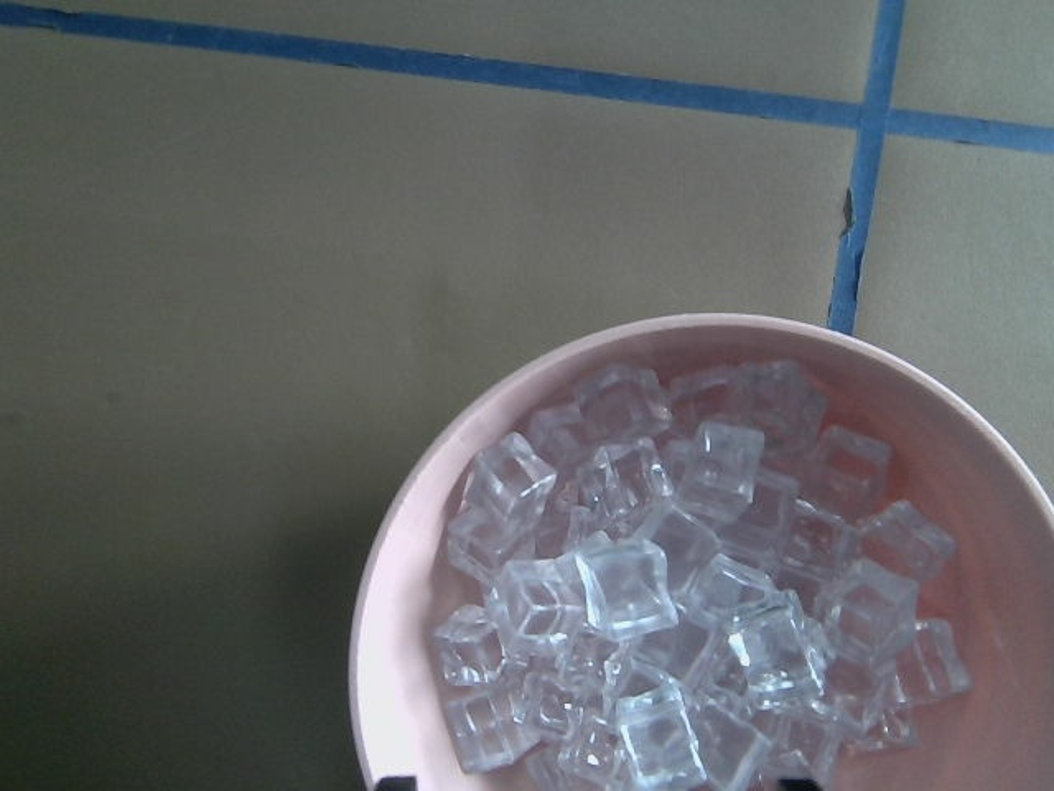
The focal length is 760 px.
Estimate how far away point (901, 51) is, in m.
0.30
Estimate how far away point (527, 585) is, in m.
0.25
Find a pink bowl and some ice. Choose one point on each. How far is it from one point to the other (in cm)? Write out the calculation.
Pink bowl: at (985, 737), depth ≈ 23.5 cm
Ice: at (906, 542), depth ≈ 24.7 cm
Gap across the image ≈ 6.2 cm
Depth gap = 24.7 - 23.5 = 1.2 cm
Straight-line distance = sqrt(gap across the image^2 + depth gap^2) = sqrt(6.2^2 + 1.2^2) = 6.3 cm
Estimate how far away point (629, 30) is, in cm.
30.6
